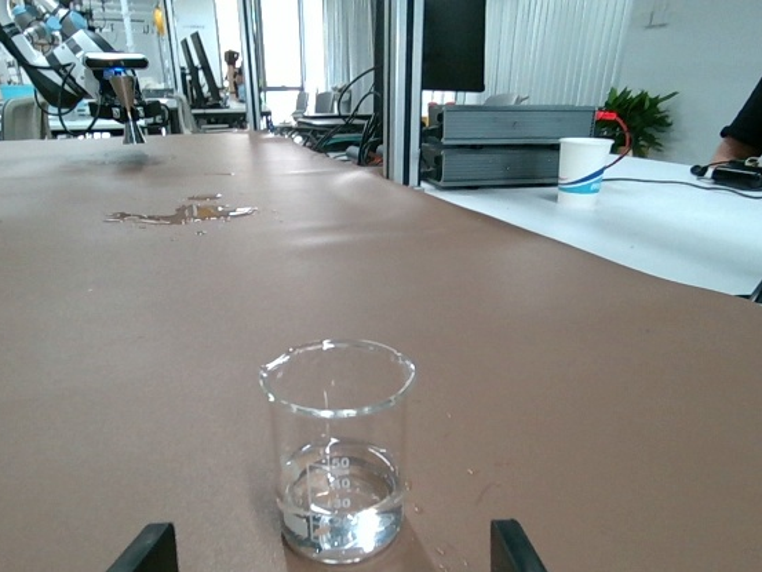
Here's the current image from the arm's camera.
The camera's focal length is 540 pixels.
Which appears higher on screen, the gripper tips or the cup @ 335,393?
the cup @ 335,393
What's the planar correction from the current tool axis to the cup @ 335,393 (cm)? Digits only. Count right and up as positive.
(-0.2, 3.5)
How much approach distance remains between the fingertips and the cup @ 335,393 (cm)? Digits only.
3.1
